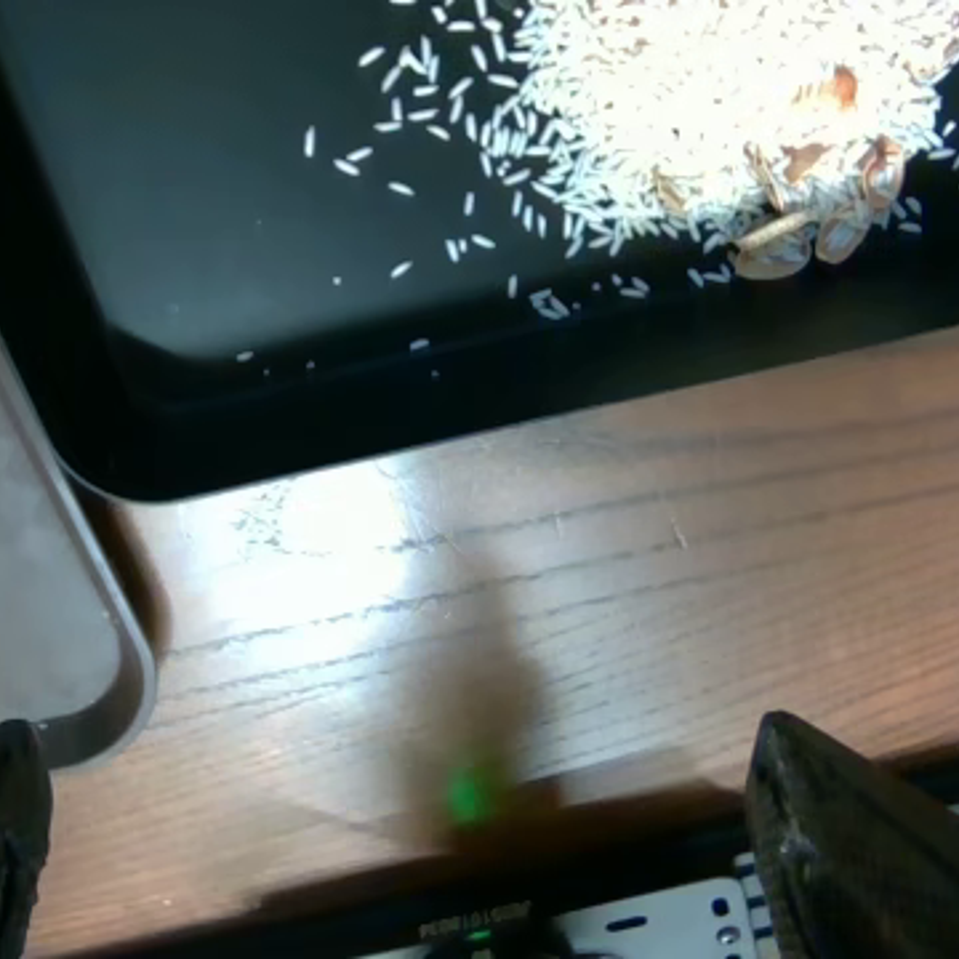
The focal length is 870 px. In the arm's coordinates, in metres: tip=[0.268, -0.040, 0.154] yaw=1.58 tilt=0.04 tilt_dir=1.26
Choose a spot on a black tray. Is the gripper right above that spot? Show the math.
Black tray: at (171, 91)
Where the gripper would land: (365, 347)
Offset right in the image ~ -0.048 m
Offset up in the image ~ 0.067 m
Image right, in the arm's axes = (cos(yaw), sin(yaw)) = (cos(1.58), sin(1.58)) = (-0.009, 1.000)
Image up, in the arm's axes = (-sin(yaw), cos(yaw)) = (-1.000, -0.009)
Move = offset right * image right + offset up * image up = -0.048 * (-0.009, 1.000) + 0.067 * (-1.000, -0.009) = (-0.067, -0.049) m
New position = tip + move = (0.268, -0.040) + (-0.067, -0.049) = (0.201, -0.089) m
Length of the move = sqrt((-0.067)**2 + (-0.049)**2) = 0.083 m
Lined up (within 0.02 m)? 0.083 >= 0.02, so no
